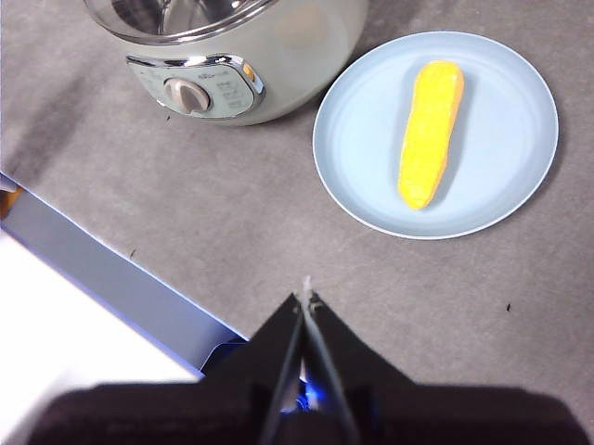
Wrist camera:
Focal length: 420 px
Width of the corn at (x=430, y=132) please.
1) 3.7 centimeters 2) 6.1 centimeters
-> 1
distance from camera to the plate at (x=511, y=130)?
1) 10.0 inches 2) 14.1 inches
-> 2
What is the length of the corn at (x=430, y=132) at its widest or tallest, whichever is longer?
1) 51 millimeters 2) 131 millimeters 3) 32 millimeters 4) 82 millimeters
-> 2
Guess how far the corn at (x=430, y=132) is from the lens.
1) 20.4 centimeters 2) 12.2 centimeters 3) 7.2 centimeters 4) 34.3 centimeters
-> 4
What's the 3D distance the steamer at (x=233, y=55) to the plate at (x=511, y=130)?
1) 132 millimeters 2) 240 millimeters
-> 2
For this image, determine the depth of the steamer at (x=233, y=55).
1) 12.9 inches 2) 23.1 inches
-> 1
